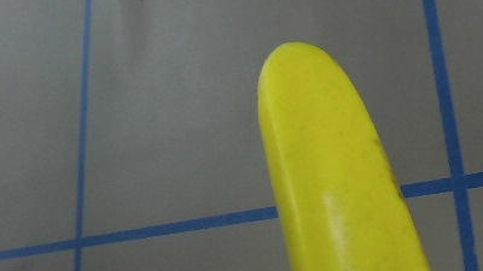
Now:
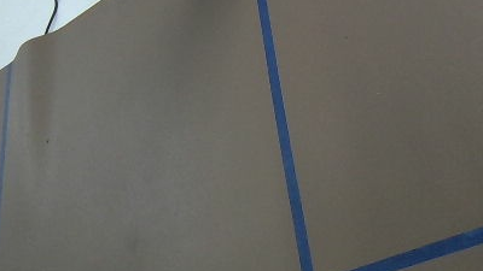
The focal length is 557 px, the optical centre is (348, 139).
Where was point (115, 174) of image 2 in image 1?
[226, 41]
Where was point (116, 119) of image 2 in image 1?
out of view
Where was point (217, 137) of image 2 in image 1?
[352, 15]
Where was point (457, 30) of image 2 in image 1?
out of view
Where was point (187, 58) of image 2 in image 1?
out of view
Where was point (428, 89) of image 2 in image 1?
out of view
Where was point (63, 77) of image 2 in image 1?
out of view
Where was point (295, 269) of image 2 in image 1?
[441, 160]
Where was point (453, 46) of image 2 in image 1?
out of view
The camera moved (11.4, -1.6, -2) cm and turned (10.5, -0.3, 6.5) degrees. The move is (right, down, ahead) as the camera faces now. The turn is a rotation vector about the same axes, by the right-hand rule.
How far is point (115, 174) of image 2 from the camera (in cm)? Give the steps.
In image 1: (226, 41)
Lens distortion: small
With the camera's turn undone = (226, 41) rotated by (-10.5, 0.3, -6.5) degrees = (226, 158)
Disparity in x = 226 - 115 = 111 px
Pixels from centre = 226 - 348 = -122 px
Depth = (focal length × move right - pixels from centre × move ahead) / disparity = (557 × 11.4 - (-122) × (-2)) / 111 = (6349.8 - 244) / 111 = 6105.8 / 111 = 55.0 cm
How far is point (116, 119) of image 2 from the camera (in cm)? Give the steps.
In image 1: out of view, so can't triangulate
Depth by eye ≈ 57.1 cm
